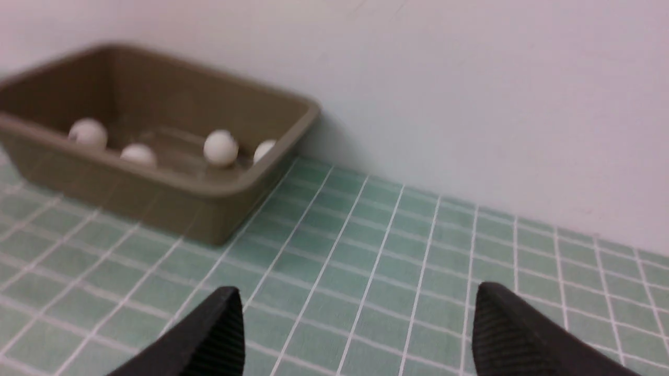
For pixel (x=435, y=173) and pixel (x=135, y=325), how much farther from the camera is the first? Give it in centimeters. Number only.
20.6
does pixel (x=126, y=144) exceed 20 centimetres in distance from the camera
Yes.
From pixel (x=115, y=66), how far is pixel (x=135, y=325)? Give it in centimeters. Number only.
34.0
Does pixel (x=115, y=66) appear deeper in the image than pixel (x=514, y=47)?
Yes.
